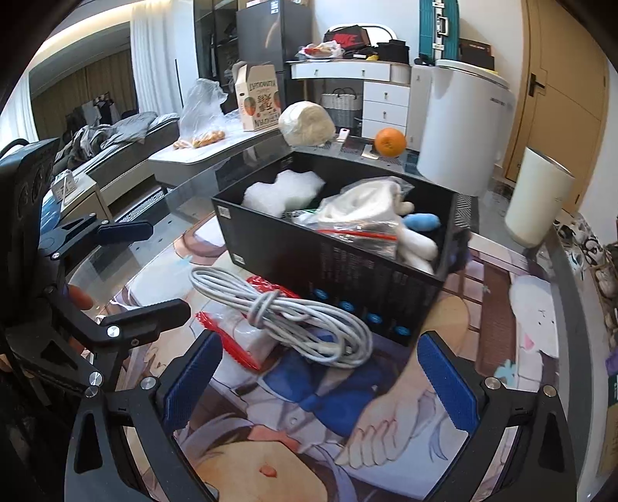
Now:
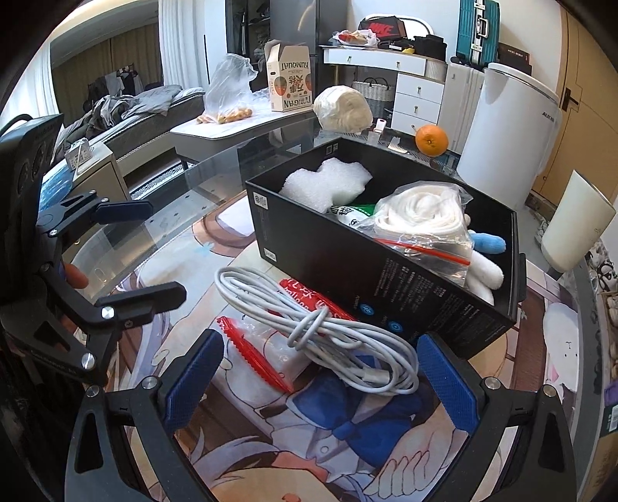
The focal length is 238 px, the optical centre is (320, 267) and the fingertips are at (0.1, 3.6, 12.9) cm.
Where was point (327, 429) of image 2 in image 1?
[295, 402]
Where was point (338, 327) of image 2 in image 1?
[288, 303]
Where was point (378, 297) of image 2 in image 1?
[326, 279]
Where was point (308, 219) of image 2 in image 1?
[264, 223]
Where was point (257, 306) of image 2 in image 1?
[222, 292]
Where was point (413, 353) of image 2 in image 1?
[361, 325]
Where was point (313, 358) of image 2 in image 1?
[274, 336]
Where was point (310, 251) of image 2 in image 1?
[271, 251]
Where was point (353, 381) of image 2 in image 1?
[309, 353]
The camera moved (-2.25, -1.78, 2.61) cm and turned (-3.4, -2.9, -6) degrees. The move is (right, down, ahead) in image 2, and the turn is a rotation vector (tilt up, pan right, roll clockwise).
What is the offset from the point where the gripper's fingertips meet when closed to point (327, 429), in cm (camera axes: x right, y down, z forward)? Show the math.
In image 1: (295, 402)
Lens distortion: too large to triangulate
Estimated depth ≈ 11.7 cm
Right of the camera ≈ 0.4 cm
Down from the camera ≈ 9.6 cm
From the fingertips = (right, down, depth) - fingertips = (0.4, 9.6, 11.7) - (0.1, 3.6, 12.9) = (0.3, 6.0, -1.2) cm
If I closed now, would that point be between the fingertips? no
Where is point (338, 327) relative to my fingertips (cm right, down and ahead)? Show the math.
In image 1: (288, 303)
Lens distortion: small
Without the rotation = (288, 303) rotated by (3.4, 2.9, 6) degrees = (298, 286)
Shift in y = 286 - 327 = -41 px
Pixels from centre = 286 - 267 = 19 px
Depth = (focal length × move down - pixels from centre × move ahead) / shift = (238 × (-1.78) - 19 × 2.61) / (-41) = (-423.64 - 49.59) / (-41) = -473.23 / (-41) = 11.5 cm
Right of the camera = (x - centre x) × depth / focal length = (338 - 320) × 11.5 / 238 = 0.9 cm
Down from the camera = (y - centre y) × depth / focal length = (327 - 267) × 11.5 / 238 = 2.9 cm
From the fingertips = (right, down, depth) - fingertips = (0.9, 2.9, 11.5) - (0.1, 3.6, 12.9) = (0.8, -0.7, -1.4) cm
If I closed now, would that point be between the fingertips? yes
